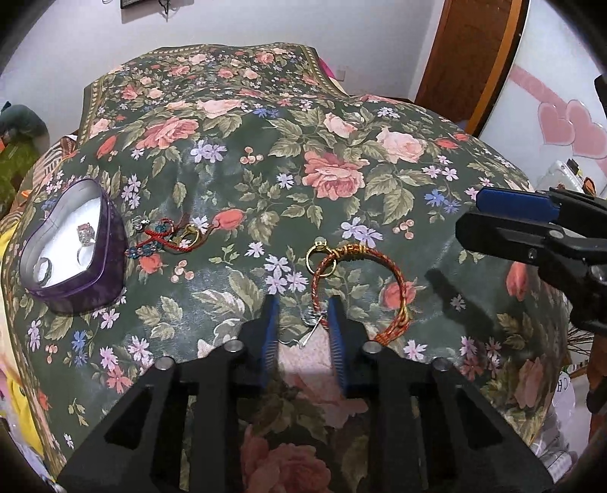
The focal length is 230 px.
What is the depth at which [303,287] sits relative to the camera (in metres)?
0.131

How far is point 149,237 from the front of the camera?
13.6cm

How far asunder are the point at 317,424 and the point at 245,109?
26.4 cm

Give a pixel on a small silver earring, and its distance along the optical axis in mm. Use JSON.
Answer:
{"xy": [311, 325], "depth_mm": 118}

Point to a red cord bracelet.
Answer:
(166, 238)

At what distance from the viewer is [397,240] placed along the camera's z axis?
14.1cm

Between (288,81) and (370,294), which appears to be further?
(288,81)

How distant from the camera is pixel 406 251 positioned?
5.32 inches

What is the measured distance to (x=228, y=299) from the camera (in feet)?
0.391

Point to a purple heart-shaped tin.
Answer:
(95,261)

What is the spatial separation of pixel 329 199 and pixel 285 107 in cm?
11.2

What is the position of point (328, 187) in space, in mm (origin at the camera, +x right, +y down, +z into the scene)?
(19, -45, 178)

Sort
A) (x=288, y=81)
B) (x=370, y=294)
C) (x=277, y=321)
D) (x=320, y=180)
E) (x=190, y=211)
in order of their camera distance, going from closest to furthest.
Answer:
(x=277, y=321) < (x=370, y=294) < (x=190, y=211) < (x=320, y=180) < (x=288, y=81)

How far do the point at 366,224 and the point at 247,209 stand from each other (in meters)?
0.084

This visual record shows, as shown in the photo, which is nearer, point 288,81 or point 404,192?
point 404,192

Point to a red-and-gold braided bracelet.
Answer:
(397,274)

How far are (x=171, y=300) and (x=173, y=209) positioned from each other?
0.233 feet

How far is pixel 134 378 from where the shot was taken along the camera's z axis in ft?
0.266

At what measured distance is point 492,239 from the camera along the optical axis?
7.4 centimetres

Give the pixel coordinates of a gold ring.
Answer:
[321,259]

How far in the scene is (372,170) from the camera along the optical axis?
17.5 cm

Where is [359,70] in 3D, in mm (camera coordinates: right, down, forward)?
(423, -1348, 1406)

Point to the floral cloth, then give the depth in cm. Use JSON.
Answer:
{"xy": [265, 182], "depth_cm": 17.3}
